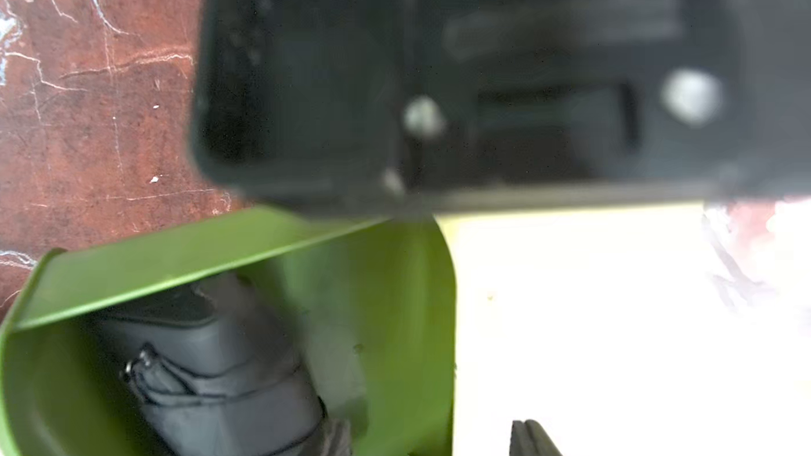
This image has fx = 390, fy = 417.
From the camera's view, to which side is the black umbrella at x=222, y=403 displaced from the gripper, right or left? left
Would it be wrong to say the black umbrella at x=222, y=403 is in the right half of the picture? yes
